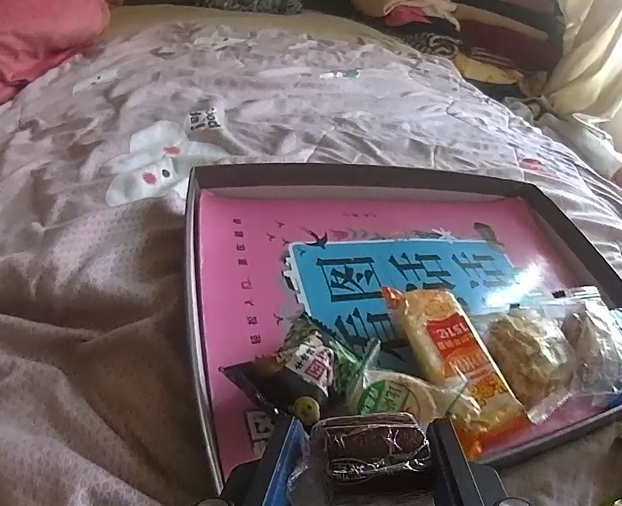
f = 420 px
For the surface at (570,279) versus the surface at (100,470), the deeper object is the surface at (570,279).
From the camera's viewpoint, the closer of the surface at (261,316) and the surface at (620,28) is the surface at (261,316).
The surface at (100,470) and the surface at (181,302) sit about 93 mm from each other.
